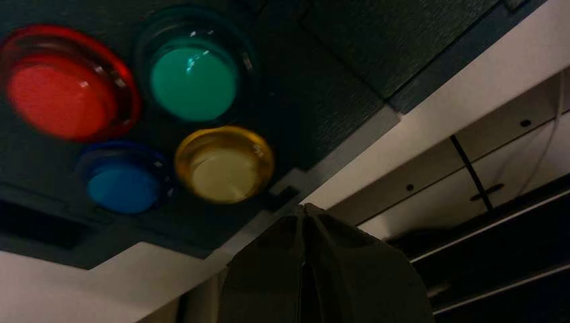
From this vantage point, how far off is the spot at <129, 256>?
The spot at <129, 256> sits 26.9 cm from the camera.
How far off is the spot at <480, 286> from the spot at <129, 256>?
The actual distance between the spot at <129, 256> and the spot at <480, 286> is close to 32.7 cm.
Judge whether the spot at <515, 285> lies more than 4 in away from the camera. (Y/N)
Y.
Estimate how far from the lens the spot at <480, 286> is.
The depth of the spot at <480, 286> is 26.6 cm.
